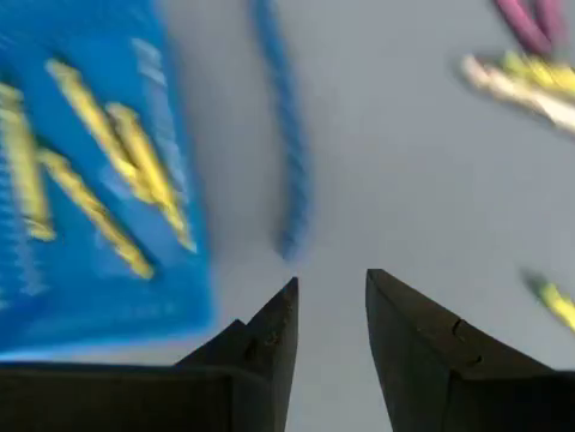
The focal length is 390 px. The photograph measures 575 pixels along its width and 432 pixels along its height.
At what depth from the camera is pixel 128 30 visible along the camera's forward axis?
0.615 ft

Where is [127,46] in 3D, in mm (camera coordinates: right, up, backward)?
(-80, 84, -192)

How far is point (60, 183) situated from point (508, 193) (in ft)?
0.77

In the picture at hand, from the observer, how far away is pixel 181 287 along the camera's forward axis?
0.20 m

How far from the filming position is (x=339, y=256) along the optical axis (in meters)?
0.21

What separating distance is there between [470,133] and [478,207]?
3.8 cm

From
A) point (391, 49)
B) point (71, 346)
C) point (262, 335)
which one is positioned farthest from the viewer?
point (391, 49)

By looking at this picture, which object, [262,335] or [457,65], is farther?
[457,65]

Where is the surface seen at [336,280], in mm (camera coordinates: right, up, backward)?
(26, -34, -208)

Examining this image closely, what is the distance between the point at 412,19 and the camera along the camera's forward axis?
190 millimetres

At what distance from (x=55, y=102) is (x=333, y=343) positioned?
0.634 feet

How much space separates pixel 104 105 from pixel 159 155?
0.04 m

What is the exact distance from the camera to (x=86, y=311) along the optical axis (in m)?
0.19

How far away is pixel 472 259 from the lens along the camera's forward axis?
204 mm

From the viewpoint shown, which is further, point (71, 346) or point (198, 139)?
point (198, 139)

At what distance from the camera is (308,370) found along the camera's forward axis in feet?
0.70

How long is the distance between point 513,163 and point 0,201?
0.26 metres

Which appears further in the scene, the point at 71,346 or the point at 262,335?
the point at 71,346

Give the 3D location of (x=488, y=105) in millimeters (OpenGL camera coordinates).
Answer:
(100, 55, -194)

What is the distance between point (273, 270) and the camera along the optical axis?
0.21 metres

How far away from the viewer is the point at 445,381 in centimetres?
6.1

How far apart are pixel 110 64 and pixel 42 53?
0.03 metres

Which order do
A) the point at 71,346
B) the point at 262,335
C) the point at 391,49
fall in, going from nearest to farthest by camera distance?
the point at 262,335, the point at 71,346, the point at 391,49
